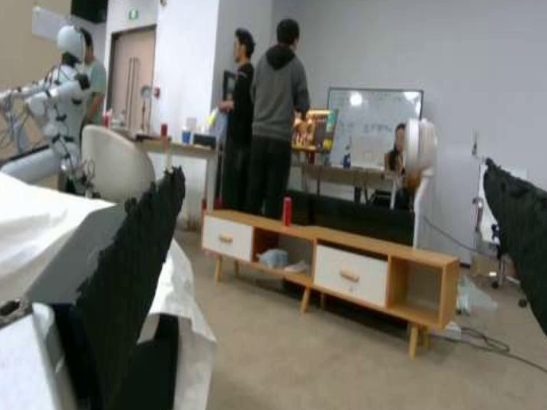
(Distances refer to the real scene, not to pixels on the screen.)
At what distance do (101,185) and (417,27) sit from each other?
3.897m

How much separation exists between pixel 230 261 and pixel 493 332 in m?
1.919

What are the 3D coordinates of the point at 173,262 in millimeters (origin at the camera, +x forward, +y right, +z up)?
(851, -221, -93)

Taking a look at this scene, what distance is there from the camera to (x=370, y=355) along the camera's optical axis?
5.985 feet

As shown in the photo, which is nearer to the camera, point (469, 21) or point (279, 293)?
point (279, 293)

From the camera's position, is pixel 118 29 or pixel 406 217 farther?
pixel 118 29

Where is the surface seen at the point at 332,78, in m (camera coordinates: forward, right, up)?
(5.278, 0.880, 1.400)

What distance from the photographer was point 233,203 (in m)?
3.532

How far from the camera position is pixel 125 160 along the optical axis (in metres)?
3.006

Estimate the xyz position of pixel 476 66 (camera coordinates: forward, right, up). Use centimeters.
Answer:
(412.3, 242.8, 124.4)

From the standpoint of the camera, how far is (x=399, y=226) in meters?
2.106

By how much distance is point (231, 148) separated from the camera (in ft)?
11.483

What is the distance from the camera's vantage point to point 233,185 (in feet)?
11.519

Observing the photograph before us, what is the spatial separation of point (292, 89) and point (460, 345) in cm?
191.7

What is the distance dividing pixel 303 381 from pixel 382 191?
2.253 meters

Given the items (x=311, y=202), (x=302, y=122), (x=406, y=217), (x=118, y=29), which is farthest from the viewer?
(x=118, y=29)

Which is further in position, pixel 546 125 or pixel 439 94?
pixel 439 94

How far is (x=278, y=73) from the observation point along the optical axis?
3047 mm

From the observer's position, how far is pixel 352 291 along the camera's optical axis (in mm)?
2014

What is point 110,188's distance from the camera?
295.5cm

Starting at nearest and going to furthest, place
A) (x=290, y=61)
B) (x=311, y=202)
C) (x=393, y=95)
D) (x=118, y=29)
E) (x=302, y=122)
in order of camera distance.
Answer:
1. (x=311, y=202)
2. (x=290, y=61)
3. (x=302, y=122)
4. (x=393, y=95)
5. (x=118, y=29)

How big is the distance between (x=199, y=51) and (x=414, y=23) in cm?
273.7

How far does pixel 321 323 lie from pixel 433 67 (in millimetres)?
3401
